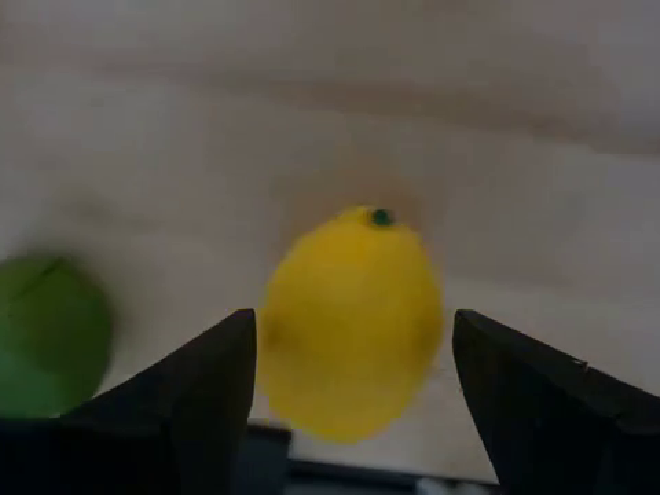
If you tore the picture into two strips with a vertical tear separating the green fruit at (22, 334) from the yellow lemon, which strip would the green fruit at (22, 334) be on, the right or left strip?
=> Left.
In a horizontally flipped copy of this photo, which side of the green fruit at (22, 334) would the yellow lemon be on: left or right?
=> Left.
